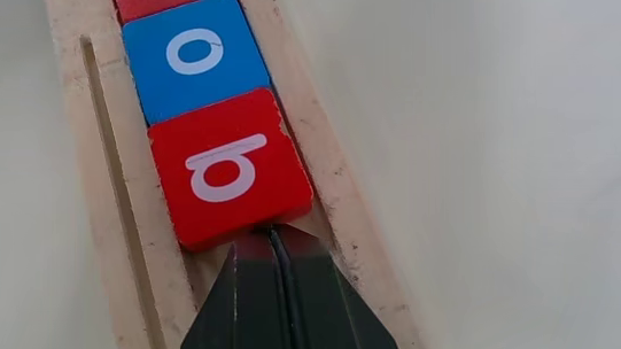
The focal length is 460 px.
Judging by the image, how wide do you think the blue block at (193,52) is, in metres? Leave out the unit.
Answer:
0.032
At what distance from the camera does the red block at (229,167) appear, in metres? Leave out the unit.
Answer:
0.100
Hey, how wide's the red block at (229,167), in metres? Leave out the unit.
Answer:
0.030
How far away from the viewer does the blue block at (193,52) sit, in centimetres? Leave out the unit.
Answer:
11.3
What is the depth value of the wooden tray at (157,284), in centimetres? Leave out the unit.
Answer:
10.2
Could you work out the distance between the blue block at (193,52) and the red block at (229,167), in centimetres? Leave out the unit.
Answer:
3.4
